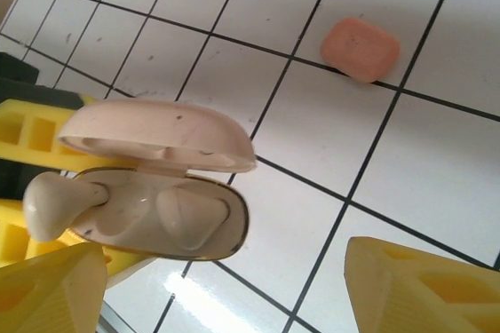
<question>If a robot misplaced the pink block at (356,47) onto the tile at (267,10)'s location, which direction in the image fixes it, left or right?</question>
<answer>right</answer>
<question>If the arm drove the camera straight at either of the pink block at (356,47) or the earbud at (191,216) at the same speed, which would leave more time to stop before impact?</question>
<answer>the pink block</answer>
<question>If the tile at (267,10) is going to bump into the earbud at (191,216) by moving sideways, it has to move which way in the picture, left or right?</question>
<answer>left</answer>
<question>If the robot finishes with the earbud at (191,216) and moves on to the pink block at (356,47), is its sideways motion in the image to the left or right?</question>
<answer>right</answer>
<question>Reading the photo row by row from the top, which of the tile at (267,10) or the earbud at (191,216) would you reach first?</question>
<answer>the tile</answer>
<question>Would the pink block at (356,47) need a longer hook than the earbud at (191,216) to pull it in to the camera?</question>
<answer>yes</answer>
